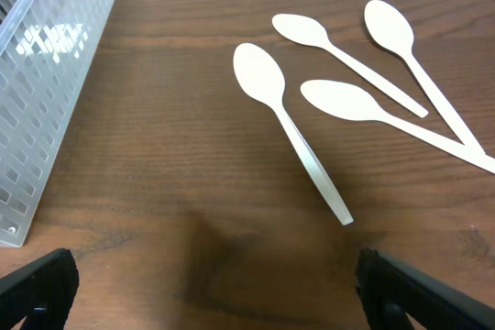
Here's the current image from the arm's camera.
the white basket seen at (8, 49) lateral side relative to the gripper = Left.
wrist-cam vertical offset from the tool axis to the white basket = Up by 6 centimetres.
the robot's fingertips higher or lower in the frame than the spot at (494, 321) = Higher.
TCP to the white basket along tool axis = 12 centimetres.
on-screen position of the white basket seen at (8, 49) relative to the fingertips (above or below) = Above.
